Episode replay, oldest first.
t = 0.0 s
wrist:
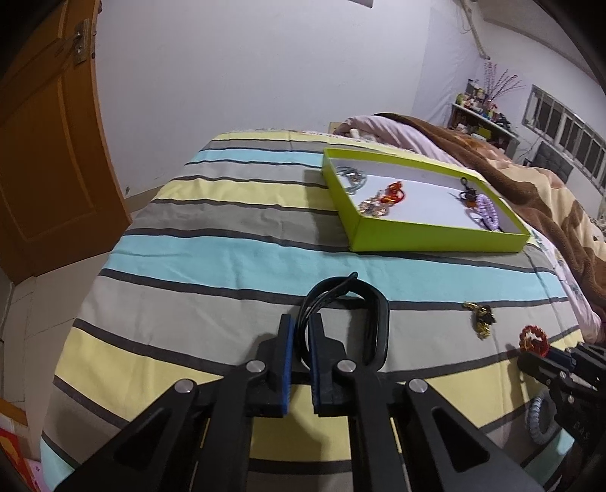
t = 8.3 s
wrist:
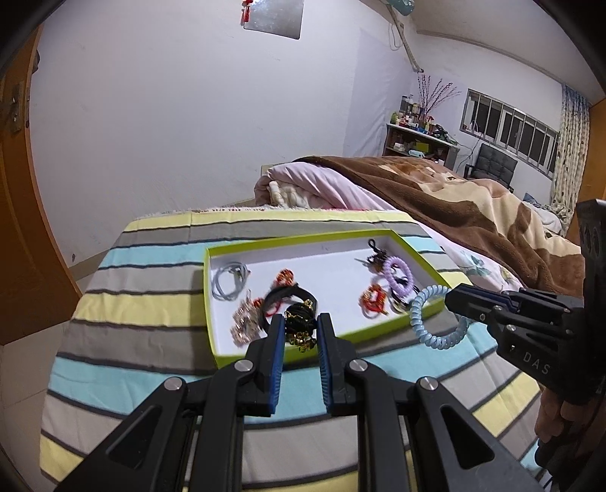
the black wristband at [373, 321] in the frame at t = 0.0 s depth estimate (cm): 13.5
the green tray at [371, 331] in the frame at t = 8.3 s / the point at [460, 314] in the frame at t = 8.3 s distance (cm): 8.7
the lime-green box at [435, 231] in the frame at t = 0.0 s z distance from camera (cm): 17.2
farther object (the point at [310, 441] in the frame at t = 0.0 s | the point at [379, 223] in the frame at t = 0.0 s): point at [379, 223] in the frame at t = 0.0 s
